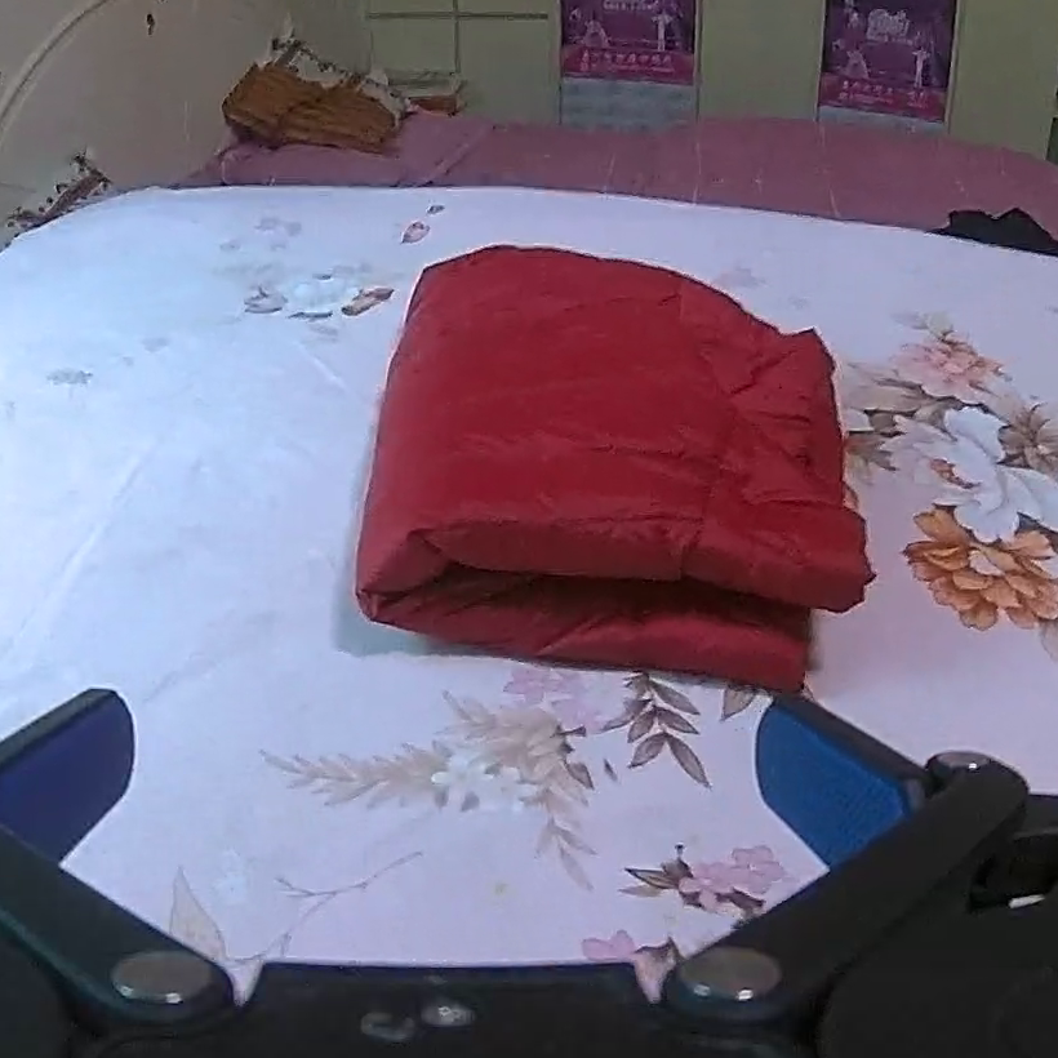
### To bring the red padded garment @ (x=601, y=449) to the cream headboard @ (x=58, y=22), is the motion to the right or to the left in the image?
Left

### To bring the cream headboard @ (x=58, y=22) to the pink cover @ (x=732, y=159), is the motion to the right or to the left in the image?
Right

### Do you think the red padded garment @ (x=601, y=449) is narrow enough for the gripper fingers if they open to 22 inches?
Yes

